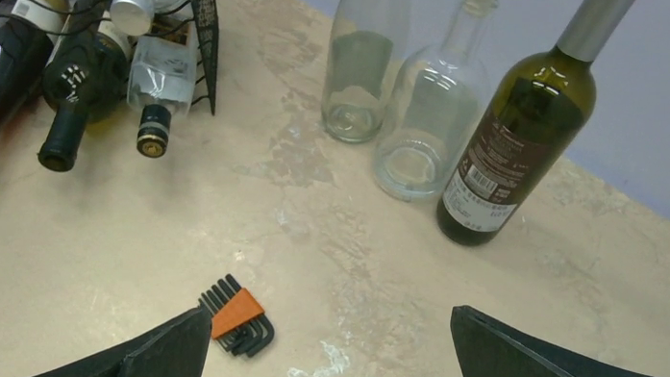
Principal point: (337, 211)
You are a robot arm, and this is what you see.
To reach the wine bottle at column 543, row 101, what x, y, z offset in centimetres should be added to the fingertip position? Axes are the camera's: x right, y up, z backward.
(15.7, 11.9, -16.4)

